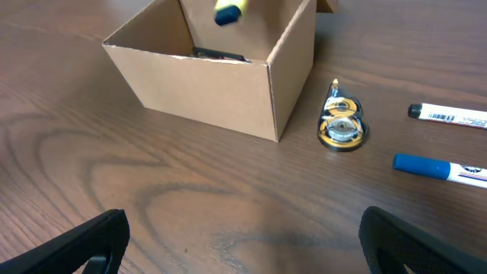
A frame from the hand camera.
If y counts upward from the bottom of the image, does max(y of the blue-capped whiteboard marker located at (440, 170), y of the black cap located at (415, 109)) equal the y of the blue-capped whiteboard marker located at (440, 170)?
no
Tapping the blue-capped whiteboard marker located at (440, 170) on its left edge sends it which way, toward the centre or away from the centre of the image?
away from the centre
